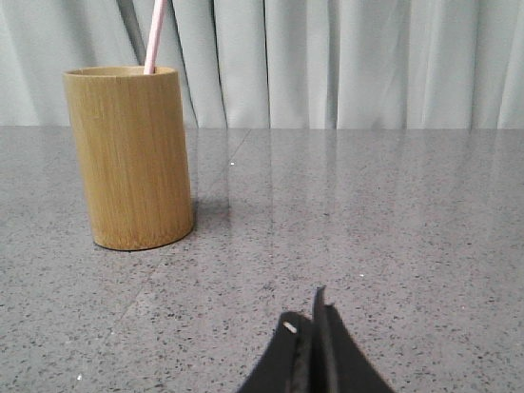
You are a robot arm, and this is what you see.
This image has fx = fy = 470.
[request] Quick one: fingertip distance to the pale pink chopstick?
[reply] 342 mm
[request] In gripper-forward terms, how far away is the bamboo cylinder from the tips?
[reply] 231 mm
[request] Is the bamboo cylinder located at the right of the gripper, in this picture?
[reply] Nope
